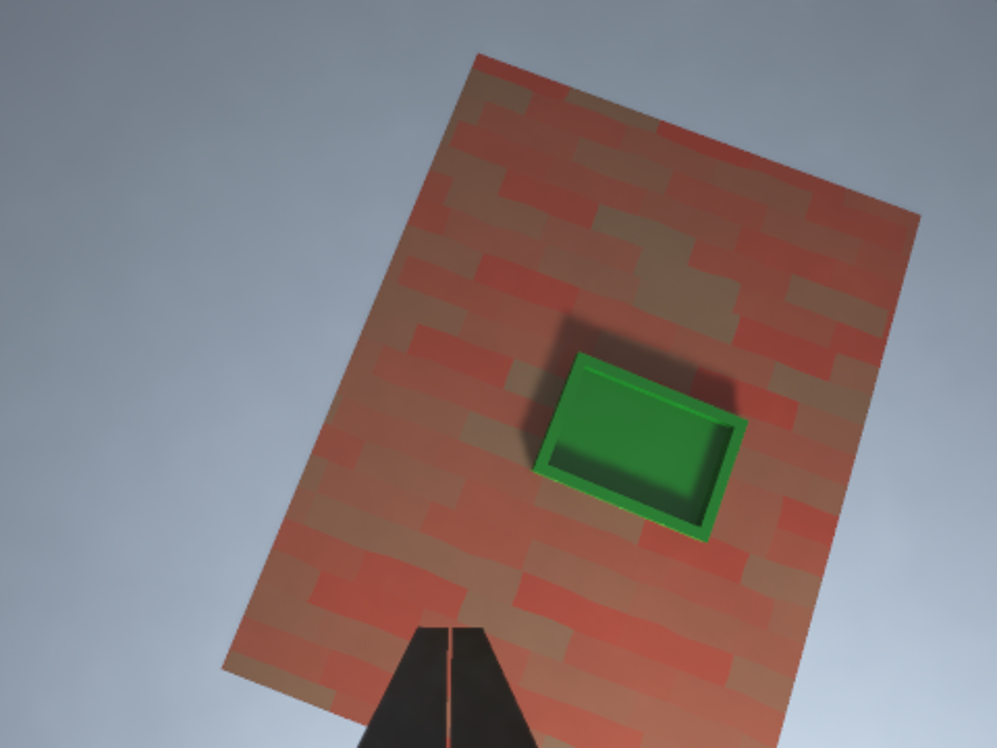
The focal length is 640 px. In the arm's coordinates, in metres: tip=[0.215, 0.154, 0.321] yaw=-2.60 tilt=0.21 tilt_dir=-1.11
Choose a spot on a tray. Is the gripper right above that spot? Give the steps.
Tray: pixel (640, 447)
Spot straight below the gripper: (445, 547)
Gap right in the image ≈ 0.116 m
Gap up in the image ≈ 0.059 m
Image right, in the arm's axes = (cos(yaw), sin(yaw)) = (cos(-2.60), sin(-2.60)) = (-0.857, -0.516)
Image up, in the arm's axes = (-sin(yaw), cos(yaw)) = (0.516, -0.857)
Move = gap right · image right + gap up · image up = 0.116 · (-0.857, -0.516) + 0.059 · (0.516, -0.857) = (-0.069, -0.110) m
Target = tip + move = (0.215, 0.154) + (-0.069, -0.110) = (0.146, 0.044) m
Length of the move = √((-0.069)² + (-0.110)²) = 0.130 m
Lined up (within 0.02 m)? 0.130 ≥ 0.02, so no
